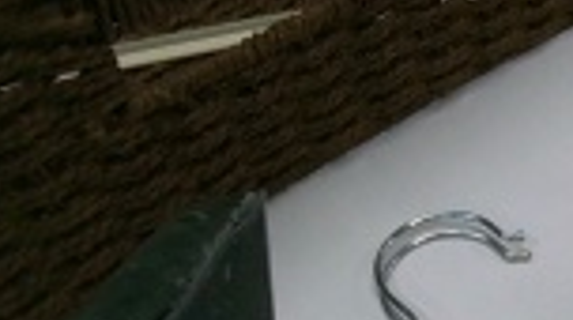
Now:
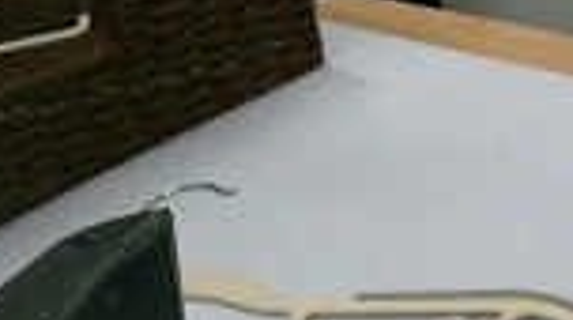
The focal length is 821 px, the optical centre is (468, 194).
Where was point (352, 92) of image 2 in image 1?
out of view
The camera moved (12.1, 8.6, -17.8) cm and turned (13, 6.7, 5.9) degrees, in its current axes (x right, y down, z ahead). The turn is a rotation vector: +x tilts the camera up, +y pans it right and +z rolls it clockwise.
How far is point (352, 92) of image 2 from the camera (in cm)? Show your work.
Match in image 1: out of view, so can't triangulate
Depth: about 54.2 cm
